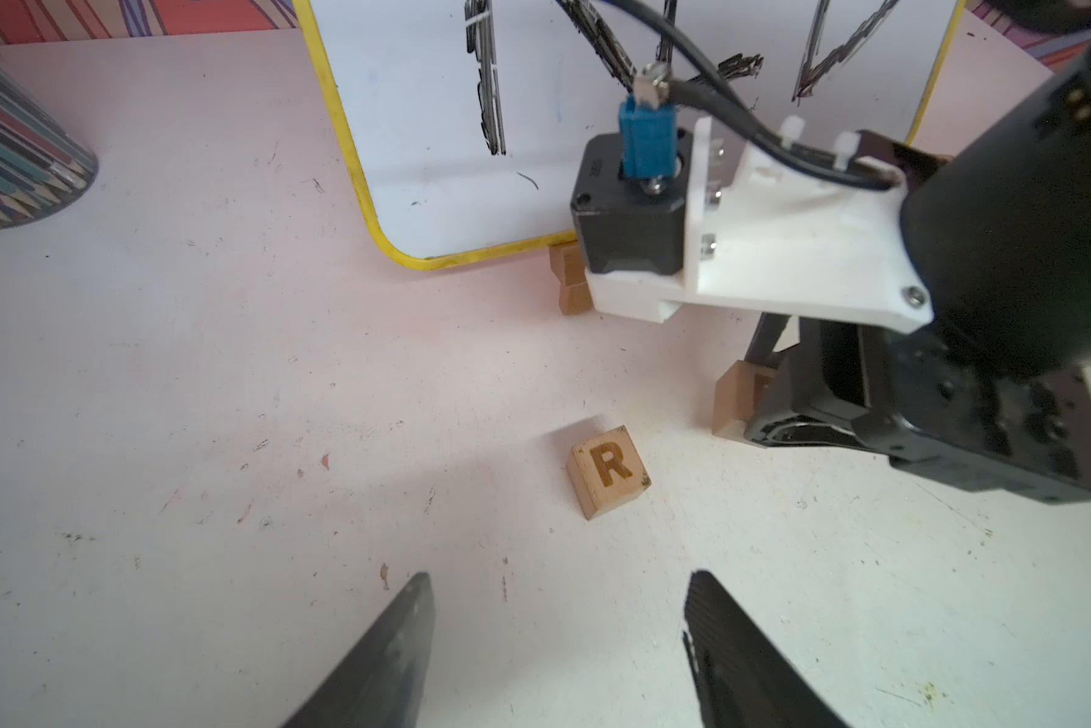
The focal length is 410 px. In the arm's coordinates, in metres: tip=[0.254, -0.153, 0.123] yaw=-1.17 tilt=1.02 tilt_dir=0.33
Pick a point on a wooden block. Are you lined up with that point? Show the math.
Wooden block: pixel (609, 478)
Where the gripper would land if lowered vertically: (533, 613)
Error right in the picture ≈ 0.032 m
Error up in the picture ≈ 0.050 m
Picture right, in the arm's axes = (cos(yaw), sin(yaw)) = (cos(-1.17), sin(-1.17)) = (0.390, -0.921)
Picture up, in the arm's axes = (-sin(yaw), cos(yaw)) = (0.921, 0.390)
Move = error right · picture right + error up · picture up = 0.032 · (0.390, -0.921) + 0.050 · (0.921, 0.390) = (0.059, -0.010) m
New position = tip + move = (0.254, -0.153) + (0.059, -0.010) = (0.313, -0.163) m
Distance to move = √(0.059² + (-0.010)²) = 0.060 m
Lined up (within 0.02 m)? 0.060 ≥ 0.02, so no
